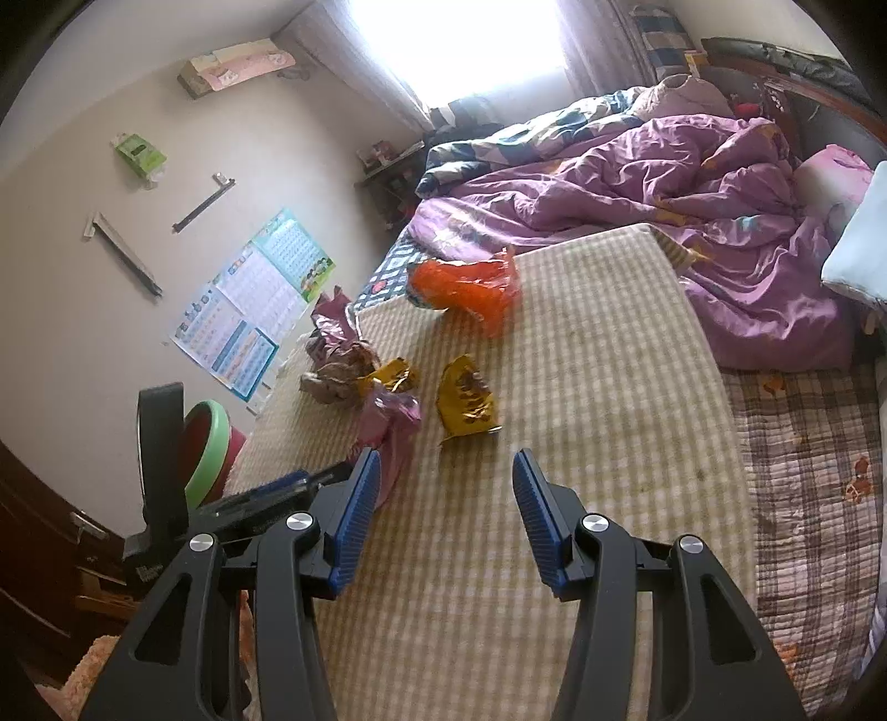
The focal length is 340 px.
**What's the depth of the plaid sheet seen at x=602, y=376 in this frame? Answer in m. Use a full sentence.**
The plaid sheet seen at x=602, y=376 appears at a camera distance of 0.221 m.

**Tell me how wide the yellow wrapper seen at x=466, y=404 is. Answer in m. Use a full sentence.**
The width of the yellow wrapper seen at x=466, y=404 is 0.042 m.

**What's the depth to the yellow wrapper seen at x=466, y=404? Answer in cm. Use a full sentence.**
Looking through the camera, the yellow wrapper seen at x=466, y=404 is about 24.4 cm away.

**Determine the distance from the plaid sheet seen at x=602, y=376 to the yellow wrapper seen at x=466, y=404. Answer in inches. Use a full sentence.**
distance from the plaid sheet seen at x=602, y=376 to the yellow wrapper seen at x=466, y=404 is roughly 3.9 in

